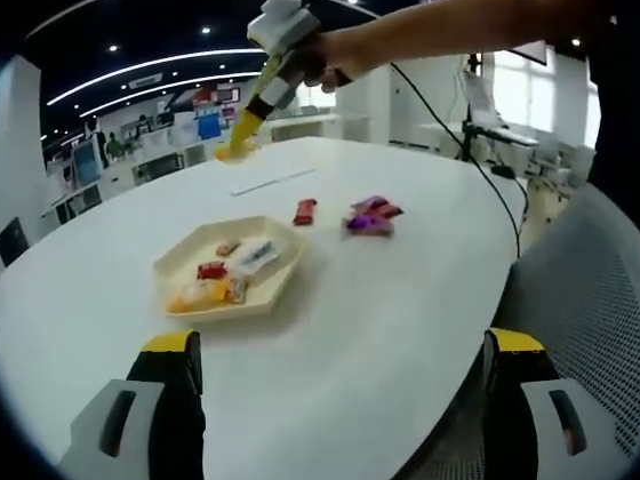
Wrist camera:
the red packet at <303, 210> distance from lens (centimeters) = 44.0
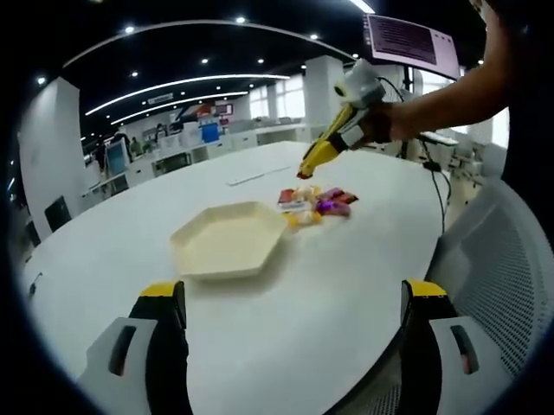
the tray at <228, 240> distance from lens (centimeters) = 32.2
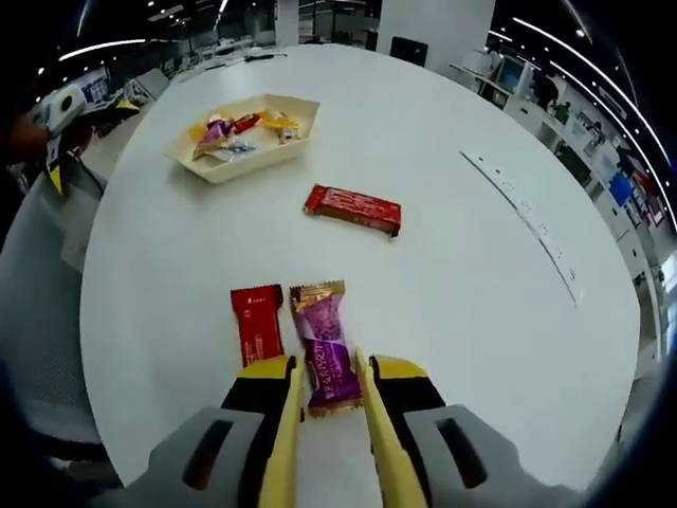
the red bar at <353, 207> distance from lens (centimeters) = 18.7
